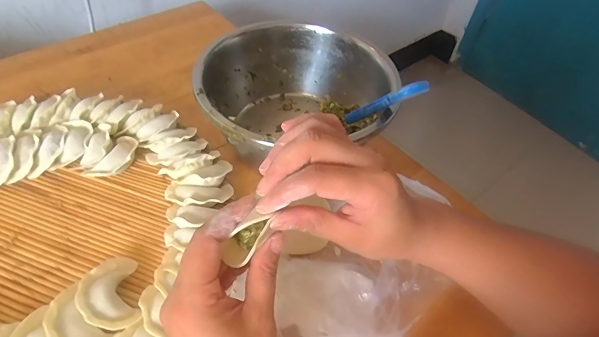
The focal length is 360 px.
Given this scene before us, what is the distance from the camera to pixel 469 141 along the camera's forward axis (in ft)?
4.985

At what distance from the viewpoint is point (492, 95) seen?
1.485m

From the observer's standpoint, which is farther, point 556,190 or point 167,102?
point 556,190

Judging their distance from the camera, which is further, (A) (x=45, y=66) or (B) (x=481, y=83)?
(B) (x=481, y=83)

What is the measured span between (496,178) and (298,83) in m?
1.290

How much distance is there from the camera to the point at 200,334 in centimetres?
19.1

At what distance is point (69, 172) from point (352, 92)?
33.9 centimetres

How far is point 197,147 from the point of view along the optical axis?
15.29 inches

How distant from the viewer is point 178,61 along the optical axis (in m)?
0.549

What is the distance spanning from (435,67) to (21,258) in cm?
157.7

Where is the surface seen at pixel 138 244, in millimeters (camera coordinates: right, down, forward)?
(-149, 71, 333)

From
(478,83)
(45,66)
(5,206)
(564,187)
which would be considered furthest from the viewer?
(478,83)

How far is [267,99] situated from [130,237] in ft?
0.824

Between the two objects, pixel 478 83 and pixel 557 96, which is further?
pixel 478 83

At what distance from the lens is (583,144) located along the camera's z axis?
4.281ft

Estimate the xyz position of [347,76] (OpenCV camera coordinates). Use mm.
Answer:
(62, -118, 462)

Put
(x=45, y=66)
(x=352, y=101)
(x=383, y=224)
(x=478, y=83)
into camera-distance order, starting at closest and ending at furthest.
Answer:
1. (x=383, y=224)
2. (x=352, y=101)
3. (x=45, y=66)
4. (x=478, y=83)

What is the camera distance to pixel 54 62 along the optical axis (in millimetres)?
517

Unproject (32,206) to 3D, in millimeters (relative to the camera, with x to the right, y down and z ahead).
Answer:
(-265, 38, 355)

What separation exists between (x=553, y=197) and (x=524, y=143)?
9.05 inches

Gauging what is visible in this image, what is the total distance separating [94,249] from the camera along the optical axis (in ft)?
1.075

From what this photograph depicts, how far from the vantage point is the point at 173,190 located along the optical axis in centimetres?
36.0

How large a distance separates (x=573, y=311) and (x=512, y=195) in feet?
4.372
